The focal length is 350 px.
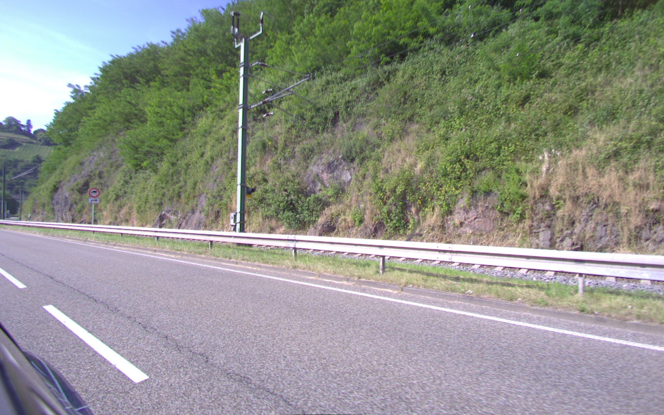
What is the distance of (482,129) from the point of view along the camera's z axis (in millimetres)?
15805

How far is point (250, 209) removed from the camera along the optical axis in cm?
2445

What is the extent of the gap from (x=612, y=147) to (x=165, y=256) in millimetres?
15576

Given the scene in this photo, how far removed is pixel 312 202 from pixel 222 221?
9.02m

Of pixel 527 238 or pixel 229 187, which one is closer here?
pixel 527 238

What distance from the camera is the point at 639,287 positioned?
272 inches

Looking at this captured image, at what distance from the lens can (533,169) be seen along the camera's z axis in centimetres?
1325

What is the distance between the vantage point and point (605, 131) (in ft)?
41.3

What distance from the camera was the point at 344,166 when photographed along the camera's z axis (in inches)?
824

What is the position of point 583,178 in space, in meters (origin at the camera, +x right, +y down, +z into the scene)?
(8.99, -0.93, 12.10)

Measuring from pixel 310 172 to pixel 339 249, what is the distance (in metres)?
14.8

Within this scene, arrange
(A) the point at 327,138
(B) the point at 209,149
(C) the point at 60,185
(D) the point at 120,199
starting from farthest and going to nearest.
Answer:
(C) the point at 60,185
(D) the point at 120,199
(B) the point at 209,149
(A) the point at 327,138

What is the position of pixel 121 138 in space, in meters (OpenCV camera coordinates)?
(-26.56, -8.55, 44.59)

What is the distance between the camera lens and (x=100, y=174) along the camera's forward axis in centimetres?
4365

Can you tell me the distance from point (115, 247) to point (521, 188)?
1691 centimetres

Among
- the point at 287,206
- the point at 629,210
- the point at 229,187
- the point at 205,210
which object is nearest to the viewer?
the point at 629,210

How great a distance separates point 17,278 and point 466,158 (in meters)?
15.2

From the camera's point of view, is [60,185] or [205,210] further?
[60,185]

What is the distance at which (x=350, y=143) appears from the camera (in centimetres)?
2053

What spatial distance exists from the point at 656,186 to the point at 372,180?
36.8 feet

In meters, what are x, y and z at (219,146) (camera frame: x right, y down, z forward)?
(-8.96, -4.83, 28.77)

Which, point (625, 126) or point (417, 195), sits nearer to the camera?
point (625, 126)

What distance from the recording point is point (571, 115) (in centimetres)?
1406
